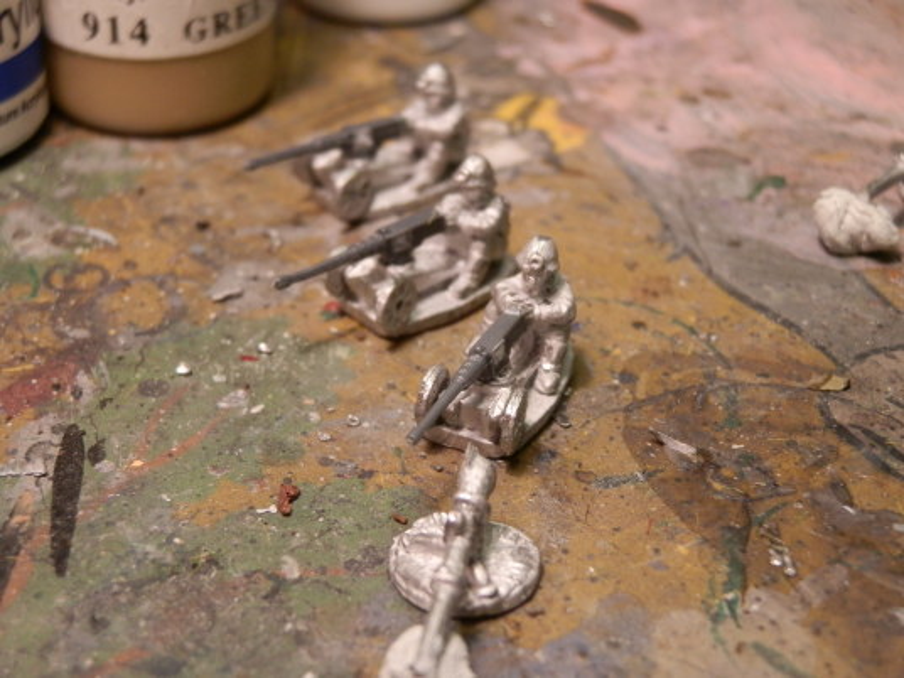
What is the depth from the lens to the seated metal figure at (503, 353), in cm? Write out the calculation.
Opposite edges: (556, 245), (409, 437)
Real span across the view ≈ 1.9 cm
Span in pixels = sqrt((556 - 409)^2 + (437 - 245)^2) = 242 px
Focal length ≈ 1590 px
Depth = focal length * real span / span in pixels = 1590 * 1.9 / 242 = 12.5 cm
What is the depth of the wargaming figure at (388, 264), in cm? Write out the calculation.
Opposite edges: (277, 289), (483, 158)
Real span across the view ≈ 2.2 cm
Span in pixels = sqrt((483 - 277)^2 + (289 - 158)^2) = 244 px
Depth = focal length * real span / span in pixels = 1590 * 2.2 / 244 = 14.3 cm
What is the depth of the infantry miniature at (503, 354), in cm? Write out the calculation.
Opposite edges: (556, 248), (409, 438)
Real span across the view ≈ 1.9 cm
Span in pixels = sqrt((556 - 409)^2 + (438 - 248)^2) = 240 px
Depth = focal length * real span / span in pixels = 1590 * 1.9 / 240 = 12.6 cm
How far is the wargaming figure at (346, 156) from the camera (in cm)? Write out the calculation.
Opposite edges: (246, 169), (443, 64)
Real span across the view ≈ 2.2 cm
Span in pixels = sqrt((443 - 246)^2 + (169 - 64)^2) = 223 px
Depth = focal length * real span / span in pixels = 1590 * 2.2 / 223 = 15.7 cm
